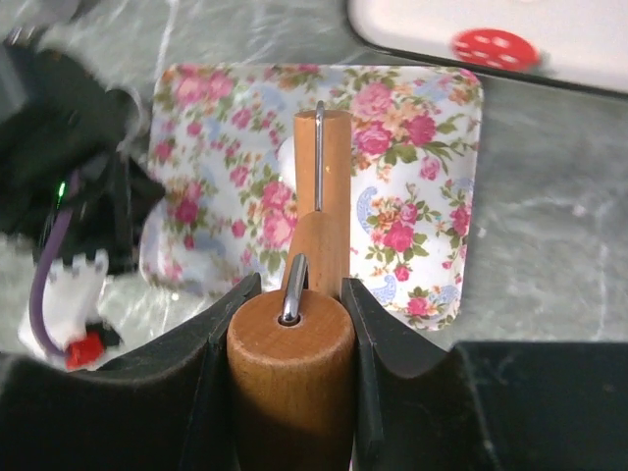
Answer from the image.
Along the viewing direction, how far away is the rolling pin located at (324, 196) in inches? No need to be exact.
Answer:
7 in.
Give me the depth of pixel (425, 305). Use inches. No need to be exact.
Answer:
It's about 14 in away.
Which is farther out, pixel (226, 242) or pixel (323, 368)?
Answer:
Pixel (226, 242) is the more distant one.
